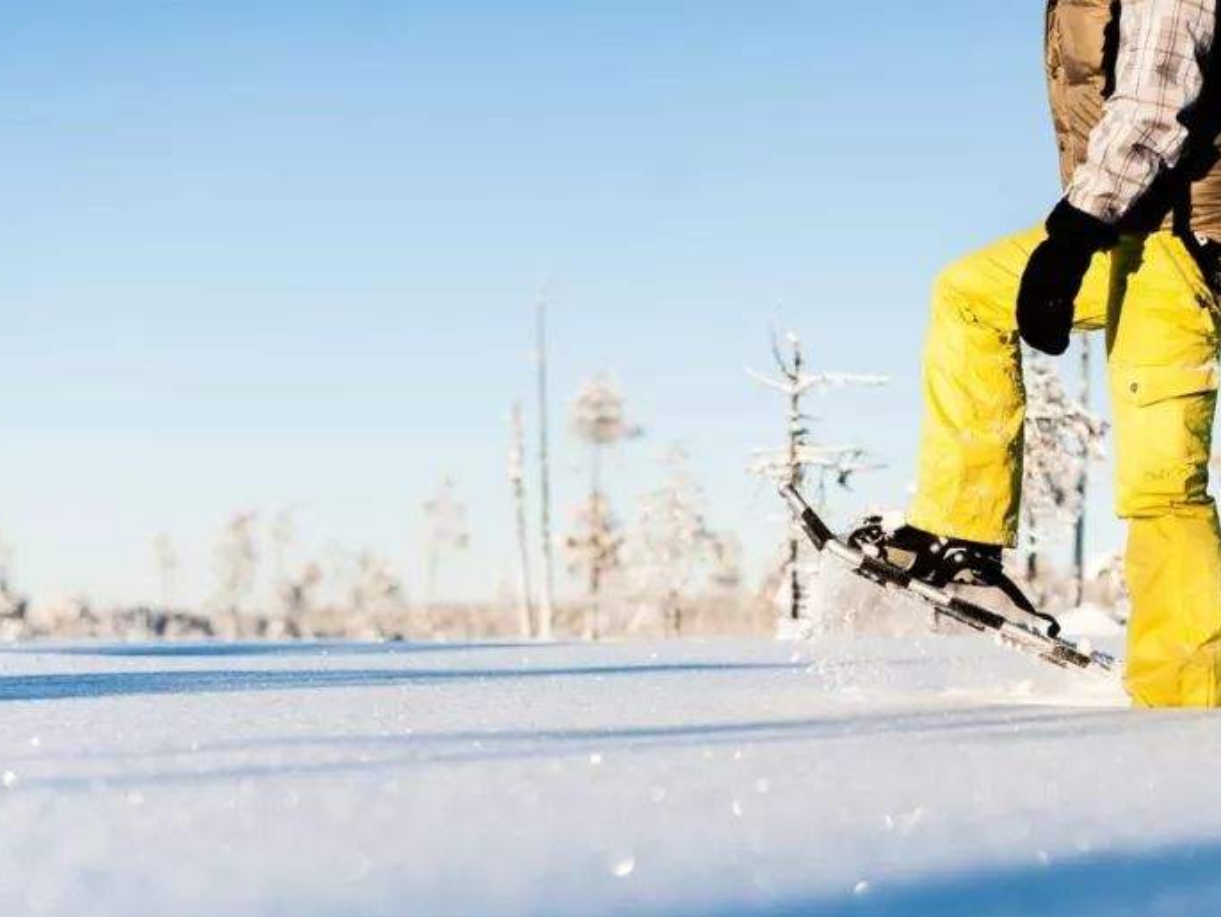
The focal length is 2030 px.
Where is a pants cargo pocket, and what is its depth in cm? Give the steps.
Location: (1163, 435)
Endpoints: (1154, 515), (1170, 365)
Span in pixels = sqrt((1170 - 1154)^2 + (515 - 365)^2) = 151 px
True span ≈ 22.5 cm
Distance = focal length * true span / span in pixels = 2030 * 22.5 / 151 = 302.5 cm
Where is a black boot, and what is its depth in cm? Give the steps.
Location: (947, 563)
Endpoints: (855, 527), (1061, 627)
Span in pixels = sqrt((1061 - 855)^2 + (627 - 527)^2) = 229 px
True span ≈ 35.8 cm
Distance = focal length * true span / span in pixels = 2030 * 35.8 / 229 = 317.4 cm
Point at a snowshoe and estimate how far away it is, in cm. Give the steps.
Location: (946, 581)
Endpoints: (784, 501), (1115, 666)
Span in pixels = sqrt((1115 - 784)^2 + (666 - 501)^2) = 370 px
True span ≈ 58.0 cm
Distance = focal length * true span / span in pixels = 2030 * 58.0 / 370 = 318.2 cm
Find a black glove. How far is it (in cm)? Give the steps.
Location: (1059, 276)
Endpoints: (1035, 346), (1083, 212)
Span in pixels = sqrt((1083 - 1035)^2 + (346 - 212)^2) = 142 px
True span ≈ 21.0 cm
Distance = focal length * true span / span in pixels = 2030 * 21.0 / 142 = 300.2 cm
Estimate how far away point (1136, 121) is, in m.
2.915
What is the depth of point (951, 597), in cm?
315.5
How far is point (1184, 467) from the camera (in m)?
3.022
